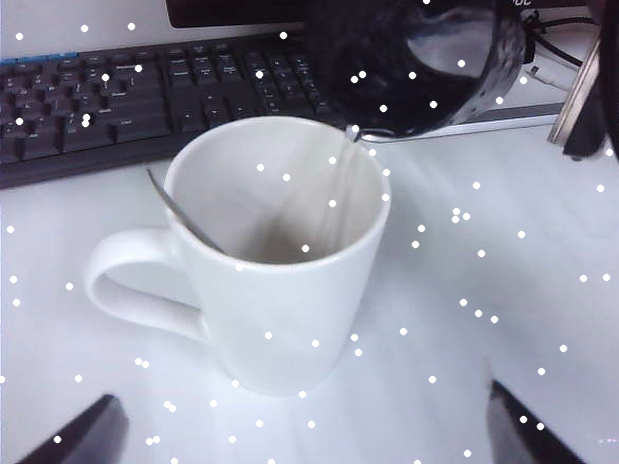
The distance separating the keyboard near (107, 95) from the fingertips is 13.5 inches.
